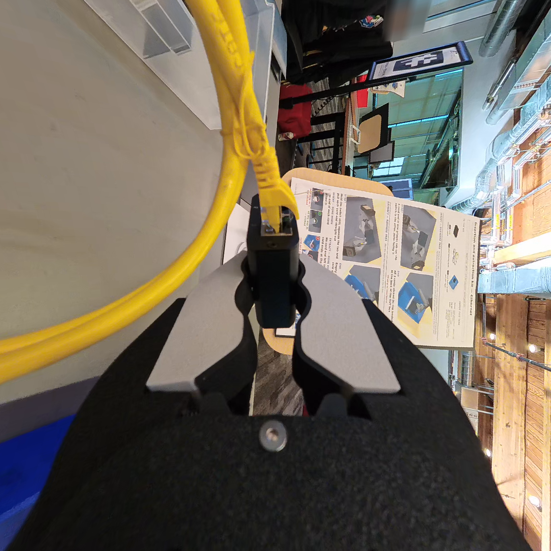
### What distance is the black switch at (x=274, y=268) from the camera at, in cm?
The black switch at (x=274, y=268) sits 9 centimetres from the camera.

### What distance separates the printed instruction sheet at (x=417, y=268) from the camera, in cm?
The printed instruction sheet at (x=417, y=268) has a depth from the camera of 46 centimetres.

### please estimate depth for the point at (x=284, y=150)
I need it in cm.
Relative to the camera, the point at (x=284, y=150) sits at a depth of 258 centimetres.

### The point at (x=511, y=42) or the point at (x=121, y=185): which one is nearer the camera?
Between the point at (x=121, y=185) and the point at (x=511, y=42), the nearer to the camera turns out to be the point at (x=121, y=185).

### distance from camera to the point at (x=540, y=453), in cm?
The distance from the camera to the point at (x=540, y=453) comes out to 341 centimetres.

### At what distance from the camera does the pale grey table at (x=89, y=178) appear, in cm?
The range from the camera to the pale grey table at (x=89, y=178) is 24 centimetres.

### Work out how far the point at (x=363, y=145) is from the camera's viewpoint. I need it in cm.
As far as I can tell, the point at (x=363, y=145) is 250 centimetres from the camera.

